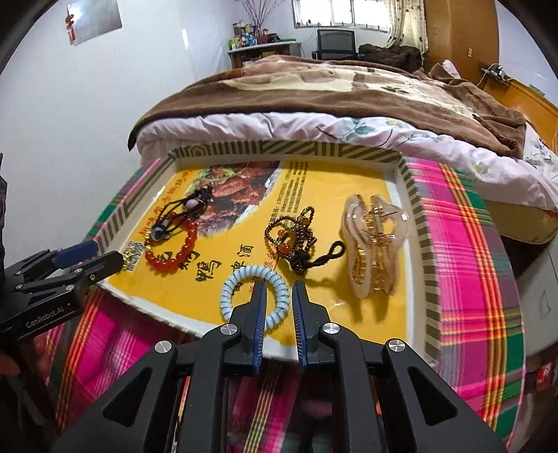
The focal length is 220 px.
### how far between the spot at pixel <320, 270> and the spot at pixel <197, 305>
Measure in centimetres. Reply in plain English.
10.5 cm

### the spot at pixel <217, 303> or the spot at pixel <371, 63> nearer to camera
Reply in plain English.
the spot at pixel <217, 303>

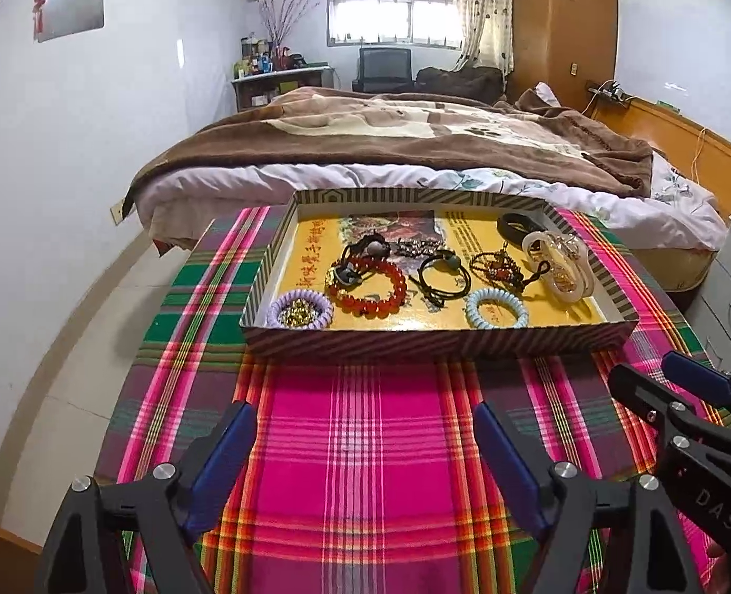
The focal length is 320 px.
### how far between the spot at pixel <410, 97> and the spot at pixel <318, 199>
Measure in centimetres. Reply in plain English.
166.1 cm

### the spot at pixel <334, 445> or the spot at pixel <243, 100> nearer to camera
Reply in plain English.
the spot at pixel <334, 445>

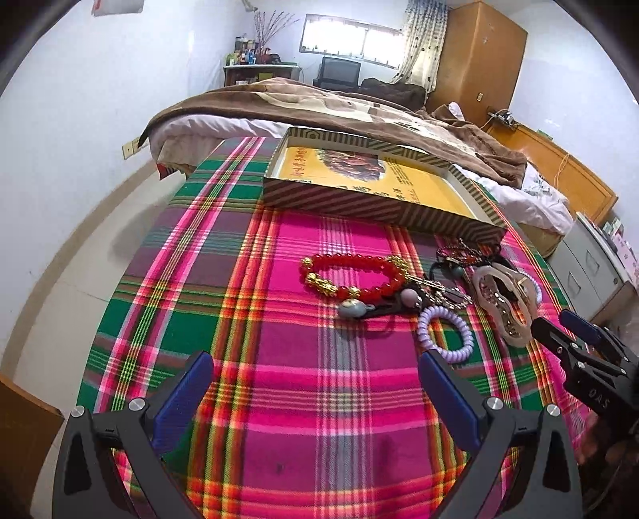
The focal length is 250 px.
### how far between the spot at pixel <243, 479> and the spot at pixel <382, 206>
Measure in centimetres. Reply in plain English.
26.3 cm

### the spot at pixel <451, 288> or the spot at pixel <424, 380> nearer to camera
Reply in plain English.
the spot at pixel <424, 380>

